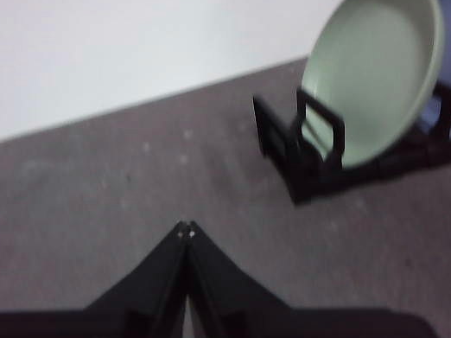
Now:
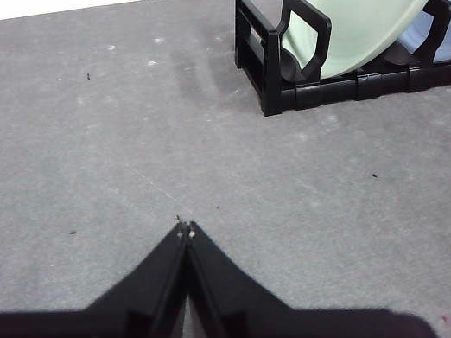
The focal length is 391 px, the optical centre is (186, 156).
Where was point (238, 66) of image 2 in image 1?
[264, 155]
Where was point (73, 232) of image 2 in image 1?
out of view
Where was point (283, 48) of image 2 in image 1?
[303, 140]
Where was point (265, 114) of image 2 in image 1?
[295, 203]
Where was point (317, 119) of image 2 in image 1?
[346, 205]
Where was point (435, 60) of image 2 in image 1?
[450, 137]
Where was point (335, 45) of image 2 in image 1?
[353, 134]
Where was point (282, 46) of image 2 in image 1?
[302, 136]
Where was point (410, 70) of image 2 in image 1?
[429, 150]
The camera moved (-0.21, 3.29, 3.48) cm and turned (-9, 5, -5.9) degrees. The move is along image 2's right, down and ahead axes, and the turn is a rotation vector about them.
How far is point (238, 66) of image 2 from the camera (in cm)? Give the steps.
In image 1: (264, 155)
Lens distortion: small
Corrected for the turn = (264, 155) rotated by (9, -5, 5.9) degrees = (233, 100)
Shift in y = 100 - 66 = 34 px
Pixels from centre = 100 - 156 = -56 px
Depth = (focal length · move down - pixels from centre · move ahead) / shift = (391 · 3.29 - (-56) · 3.48) / 34 = (1286.39 - (-194.88)) / 34 = 1481.27 / 34 = 43.6 cm
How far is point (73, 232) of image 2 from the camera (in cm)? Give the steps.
In image 1: out of view, so can't triangulate
Estimated depth ≈ 26.7 cm
